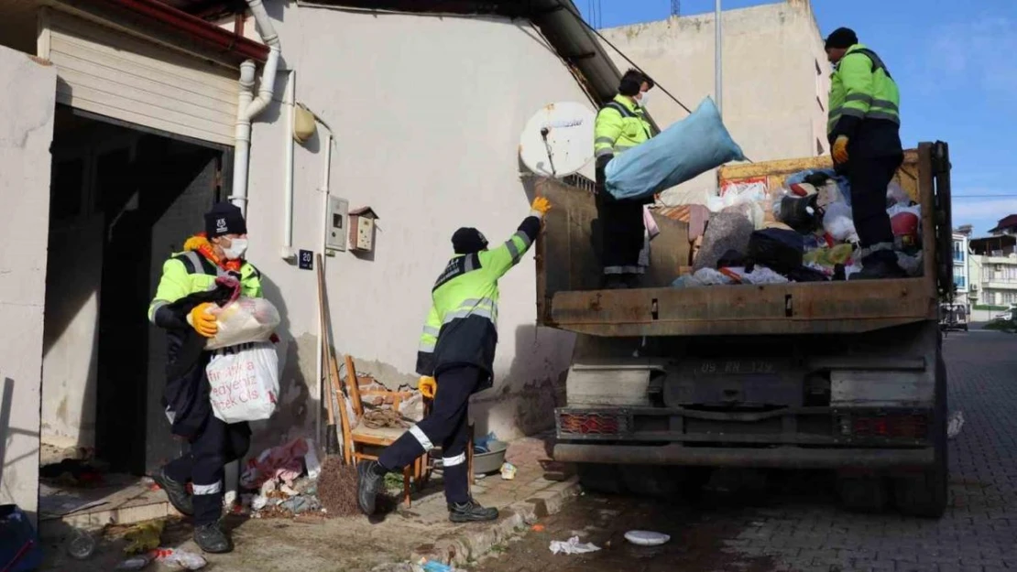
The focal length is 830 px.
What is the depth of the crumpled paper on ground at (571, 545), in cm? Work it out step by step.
Edges: (548, 548), (601, 548)
Physical size ~ 29.2 cm
Apparent size = 601 - 548 = 53 px
Depth = focal length * physical size / apparent size = 830 * 29.2 / 53 = 457.3 cm
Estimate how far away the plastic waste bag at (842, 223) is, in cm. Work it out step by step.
Edges: (840, 201), (840, 241)
Physical size ~ 29.2 cm
Apparent size = 241 - 201 = 40 px
Depth = focal length * physical size / apparent size = 830 * 29.2 / 40 = 605.9 cm
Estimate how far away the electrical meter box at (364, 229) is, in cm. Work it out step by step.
Edges: (363, 206), (362, 253)
Physical size ~ 35.0 cm
Apparent size = sqrt((363 - 362)**2 + (253 - 206)**2) = 47 px
Depth = focal length * physical size / apparent size = 830 * 35.0 / 47 = 618.1 cm
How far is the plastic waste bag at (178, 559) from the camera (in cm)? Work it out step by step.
Edges: (156, 557), (207, 562)
Physical size ~ 24.4 cm
Apparent size = sqrt((207 - 156)**2 + (562 - 557)**2) = 51 px
Depth = focal length * physical size / apparent size = 830 * 24.4 / 51 = 397.1 cm
